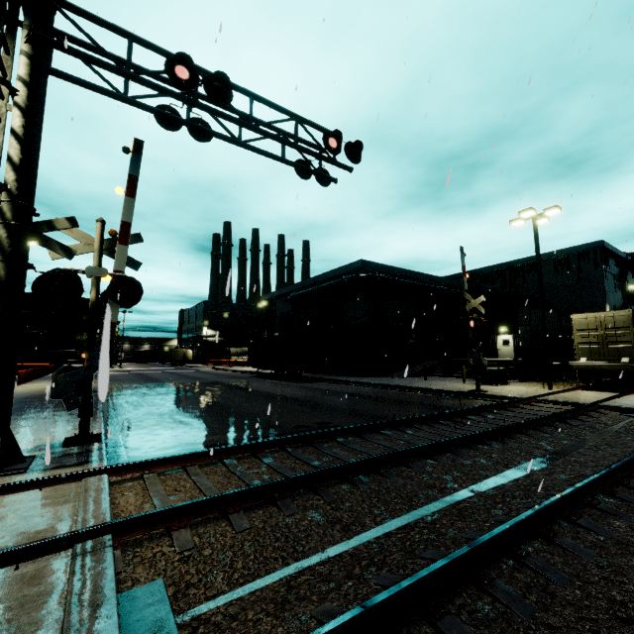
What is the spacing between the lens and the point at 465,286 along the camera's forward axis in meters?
16.4

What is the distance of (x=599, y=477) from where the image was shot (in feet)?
15.5

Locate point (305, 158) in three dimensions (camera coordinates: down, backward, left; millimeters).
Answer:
(-5054, -10141, 364)

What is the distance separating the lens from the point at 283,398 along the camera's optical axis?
16000 mm

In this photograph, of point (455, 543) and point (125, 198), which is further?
point (125, 198)

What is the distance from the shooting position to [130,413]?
1204 cm

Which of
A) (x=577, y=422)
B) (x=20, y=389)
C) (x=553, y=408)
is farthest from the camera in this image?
(x=20, y=389)

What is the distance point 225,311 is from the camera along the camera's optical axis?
77.4m

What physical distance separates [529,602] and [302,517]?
243cm

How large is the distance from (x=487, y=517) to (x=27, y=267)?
838 cm

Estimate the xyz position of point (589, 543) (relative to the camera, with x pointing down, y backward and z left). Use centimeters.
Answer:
(245, -343, -295)

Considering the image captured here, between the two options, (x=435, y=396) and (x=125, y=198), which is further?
(x=435, y=396)

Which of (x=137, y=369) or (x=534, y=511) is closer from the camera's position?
(x=534, y=511)

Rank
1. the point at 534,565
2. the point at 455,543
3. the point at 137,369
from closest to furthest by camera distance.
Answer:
1. the point at 534,565
2. the point at 455,543
3. the point at 137,369

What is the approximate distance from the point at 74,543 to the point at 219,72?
8777 mm

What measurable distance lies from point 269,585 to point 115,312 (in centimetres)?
695

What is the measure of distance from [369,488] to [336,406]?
8632 mm

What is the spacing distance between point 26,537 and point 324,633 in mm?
3390

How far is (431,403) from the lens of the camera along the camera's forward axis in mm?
14148

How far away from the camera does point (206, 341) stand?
72188 millimetres

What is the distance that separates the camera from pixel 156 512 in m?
3.60

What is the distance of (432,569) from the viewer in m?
2.64

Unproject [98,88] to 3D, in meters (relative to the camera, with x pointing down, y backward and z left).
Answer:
(-5.04, -7.00, 4.82)
